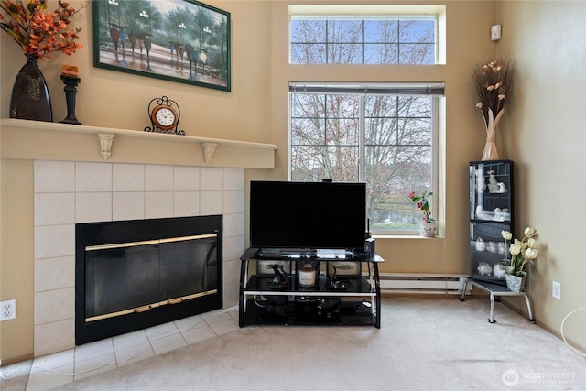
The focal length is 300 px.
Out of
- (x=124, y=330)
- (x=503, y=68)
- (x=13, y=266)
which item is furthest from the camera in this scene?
(x=503, y=68)

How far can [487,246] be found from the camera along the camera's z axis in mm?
2705

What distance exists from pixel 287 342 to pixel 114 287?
1.35 m

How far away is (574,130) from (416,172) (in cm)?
123

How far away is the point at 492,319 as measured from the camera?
2.43 metres

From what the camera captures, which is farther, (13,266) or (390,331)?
(390,331)

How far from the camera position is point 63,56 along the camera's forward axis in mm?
2035

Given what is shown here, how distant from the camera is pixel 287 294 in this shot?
7.76ft

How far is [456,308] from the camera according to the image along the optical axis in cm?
270

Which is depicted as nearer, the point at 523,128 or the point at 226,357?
the point at 226,357

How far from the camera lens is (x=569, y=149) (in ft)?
6.98

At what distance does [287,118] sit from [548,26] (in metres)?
2.20

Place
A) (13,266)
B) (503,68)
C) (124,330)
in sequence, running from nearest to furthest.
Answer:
(13,266) < (124,330) < (503,68)

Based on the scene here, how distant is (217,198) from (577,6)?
3027 mm

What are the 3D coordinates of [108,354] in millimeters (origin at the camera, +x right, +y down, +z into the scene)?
(-1221, 1054, 1977)

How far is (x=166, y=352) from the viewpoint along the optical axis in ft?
6.61

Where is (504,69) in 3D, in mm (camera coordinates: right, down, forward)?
(1902, -1134, 2680)

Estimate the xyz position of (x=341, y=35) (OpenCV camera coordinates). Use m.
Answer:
(0.50, -1.64, 3.05)

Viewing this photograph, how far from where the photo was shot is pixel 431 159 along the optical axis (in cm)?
306

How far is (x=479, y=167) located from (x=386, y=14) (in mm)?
1752

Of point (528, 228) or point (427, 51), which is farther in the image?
point (427, 51)

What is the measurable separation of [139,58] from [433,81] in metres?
2.61

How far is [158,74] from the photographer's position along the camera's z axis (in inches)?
94.0
